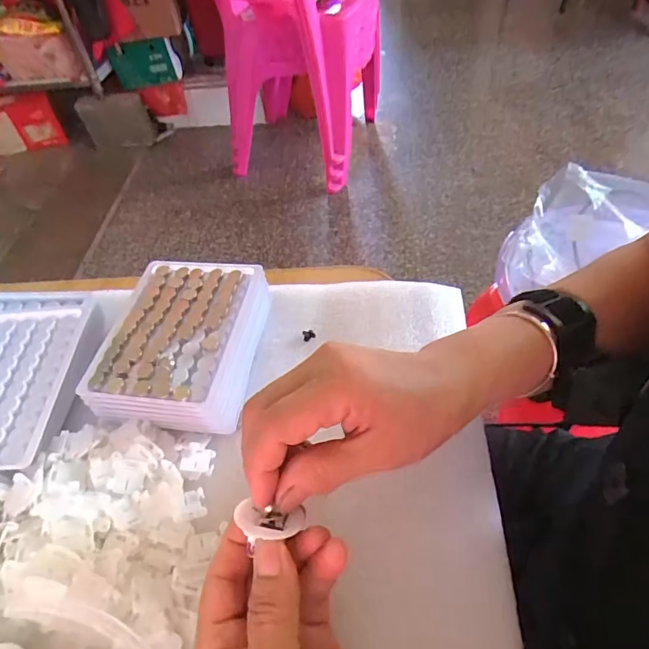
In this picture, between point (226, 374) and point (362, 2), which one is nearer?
point (226, 374)

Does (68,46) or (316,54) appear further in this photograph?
(68,46)

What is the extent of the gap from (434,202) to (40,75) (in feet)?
5.522

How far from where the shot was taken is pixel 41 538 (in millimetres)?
263

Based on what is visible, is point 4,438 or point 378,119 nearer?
point 4,438

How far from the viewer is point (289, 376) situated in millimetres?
237

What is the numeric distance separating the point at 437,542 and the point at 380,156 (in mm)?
1761

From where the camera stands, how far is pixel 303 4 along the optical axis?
4.470 ft

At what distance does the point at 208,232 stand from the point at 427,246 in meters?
0.702

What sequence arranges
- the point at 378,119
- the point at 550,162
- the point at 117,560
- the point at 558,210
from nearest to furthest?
the point at 117,560 → the point at 558,210 → the point at 550,162 → the point at 378,119

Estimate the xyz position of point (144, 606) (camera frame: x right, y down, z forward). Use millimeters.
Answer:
(-93, 146, 249)

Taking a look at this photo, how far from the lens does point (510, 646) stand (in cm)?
24.5

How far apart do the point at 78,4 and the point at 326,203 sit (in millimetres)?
1151

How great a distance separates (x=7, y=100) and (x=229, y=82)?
1003mm

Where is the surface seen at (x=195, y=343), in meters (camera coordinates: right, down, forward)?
(-0.090, 0.013, 0.337)

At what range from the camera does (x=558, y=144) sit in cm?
184.0

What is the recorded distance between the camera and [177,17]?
1885 millimetres

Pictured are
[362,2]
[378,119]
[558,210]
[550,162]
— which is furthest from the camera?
[378,119]

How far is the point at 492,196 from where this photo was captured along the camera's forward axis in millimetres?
1673

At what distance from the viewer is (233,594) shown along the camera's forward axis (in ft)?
0.741

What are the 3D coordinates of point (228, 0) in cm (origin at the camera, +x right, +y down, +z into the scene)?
(-28.7, -96.5, 143.7)

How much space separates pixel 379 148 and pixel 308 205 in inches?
16.10

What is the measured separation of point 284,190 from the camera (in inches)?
71.10
